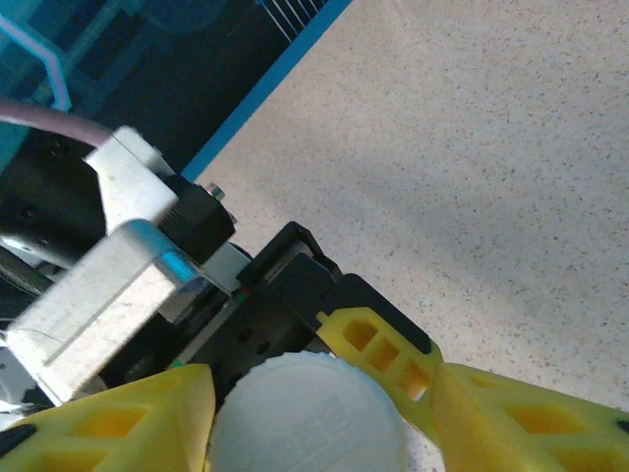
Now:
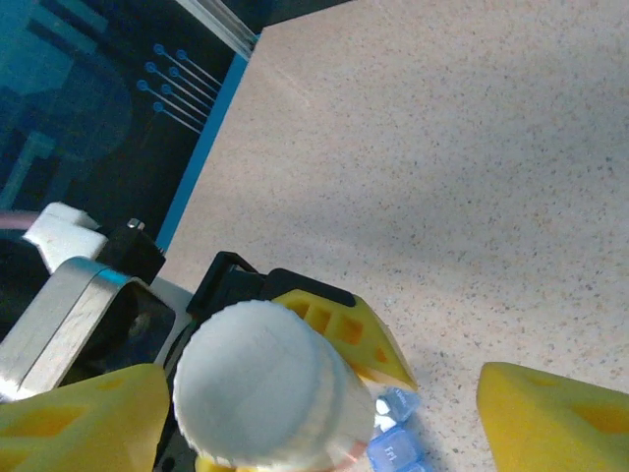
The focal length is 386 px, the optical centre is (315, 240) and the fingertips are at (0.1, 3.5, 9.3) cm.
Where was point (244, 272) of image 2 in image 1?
[313, 261]
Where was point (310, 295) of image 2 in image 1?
[380, 320]
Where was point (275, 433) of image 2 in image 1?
out of view
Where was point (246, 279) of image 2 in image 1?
[314, 272]
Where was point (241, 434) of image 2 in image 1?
out of view
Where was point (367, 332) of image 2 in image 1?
[430, 390]
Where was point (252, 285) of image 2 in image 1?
[318, 282]
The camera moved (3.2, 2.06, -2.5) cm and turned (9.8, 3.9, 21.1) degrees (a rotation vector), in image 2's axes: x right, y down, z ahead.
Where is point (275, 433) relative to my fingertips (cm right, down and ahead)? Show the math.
In image 1: out of view, so can't triangulate
Depth ≈ 8.5 cm
Right of the camera = (x - centre x) * depth / focal length = (275 - 315) * 8.5 / 386 = -0.9 cm
Down from the camera = (y - centre y) * depth / focal length = (433 - 240) * 8.5 / 386 = 4.2 cm
Offset = (right, down, depth) - fingertips = (-0.9, 4.2, 8.5) - (0.1, 3.5, 9.3) = (-1.0, 0.7, -0.8) cm
Is that point where the fingertips would close? yes
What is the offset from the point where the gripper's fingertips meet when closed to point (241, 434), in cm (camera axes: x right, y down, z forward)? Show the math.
In image 1: out of view, so can't triangulate
Depth ≈ 8.6 cm
Right of the camera = (x - centre x) * depth / focal length = (241 - 315) * 8.6 / 386 = -1.6 cm
Down from the camera = (y - centre y) * depth / focal length = (434 - 240) * 8.6 / 386 = 4.3 cm
Offset = (right, down, depth) - fingertips = (-1.6, 4.3, 8.6) - (0.1, 3.5, 9.3) = (-1.7, 0.8, -0.7) cm
Is that point where the fingertips would close? yes
